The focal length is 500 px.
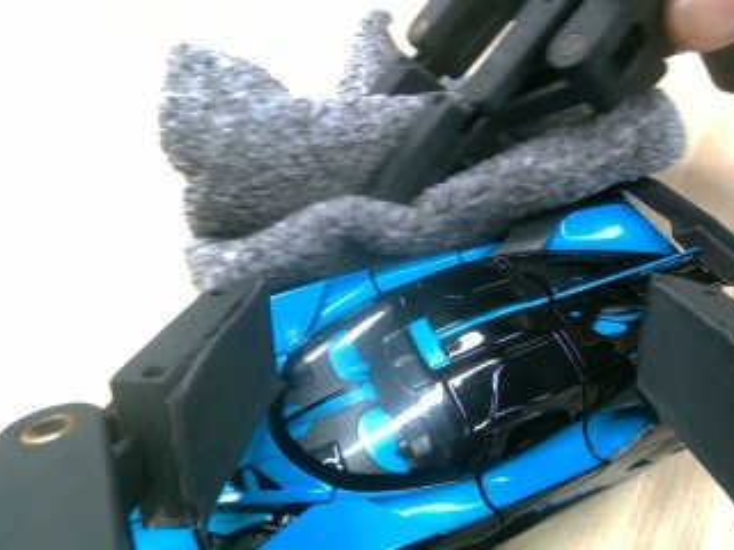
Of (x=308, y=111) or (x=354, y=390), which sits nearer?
(x=354, y=390)

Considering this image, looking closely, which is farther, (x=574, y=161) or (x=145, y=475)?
(x=574, y=161)

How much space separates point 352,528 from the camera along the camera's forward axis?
0.280ft

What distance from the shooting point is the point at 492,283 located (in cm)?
11.3

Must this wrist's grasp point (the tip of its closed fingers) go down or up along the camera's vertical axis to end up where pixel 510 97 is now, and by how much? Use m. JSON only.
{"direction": "up", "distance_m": 0.049}

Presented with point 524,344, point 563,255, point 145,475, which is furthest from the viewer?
point 563,255

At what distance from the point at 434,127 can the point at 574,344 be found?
6.1cm

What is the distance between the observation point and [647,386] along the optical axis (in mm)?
84

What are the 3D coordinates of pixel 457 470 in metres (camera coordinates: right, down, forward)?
(0.017, 0.036, 0.091)

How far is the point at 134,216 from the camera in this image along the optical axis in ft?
0.551

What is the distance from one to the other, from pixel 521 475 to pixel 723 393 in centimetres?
3.9

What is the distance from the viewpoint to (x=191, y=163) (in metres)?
0.122

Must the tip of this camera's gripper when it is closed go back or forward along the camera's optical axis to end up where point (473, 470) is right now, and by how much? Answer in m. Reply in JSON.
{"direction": "back", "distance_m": 0.022}

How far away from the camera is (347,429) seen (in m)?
0.096

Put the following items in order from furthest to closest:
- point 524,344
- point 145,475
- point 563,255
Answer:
point 563,255 > point 524,344 > point 145,475

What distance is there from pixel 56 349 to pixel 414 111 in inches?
4.36

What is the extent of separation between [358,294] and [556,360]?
0.046 metres

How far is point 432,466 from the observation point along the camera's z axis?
91 mm

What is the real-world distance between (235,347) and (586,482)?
7.3 centimetres

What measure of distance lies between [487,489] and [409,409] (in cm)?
2.0

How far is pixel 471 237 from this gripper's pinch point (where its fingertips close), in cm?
2.7

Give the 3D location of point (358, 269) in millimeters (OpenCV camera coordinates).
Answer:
(-2, -2, 134)

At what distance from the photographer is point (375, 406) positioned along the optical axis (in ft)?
0.321

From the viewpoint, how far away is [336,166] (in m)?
0.128

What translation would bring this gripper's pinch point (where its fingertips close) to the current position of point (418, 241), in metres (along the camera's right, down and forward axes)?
(-0.006, -0.016, 0.016)

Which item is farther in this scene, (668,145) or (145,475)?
(668,145)

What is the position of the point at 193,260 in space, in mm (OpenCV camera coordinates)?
(-44, -4, 131)
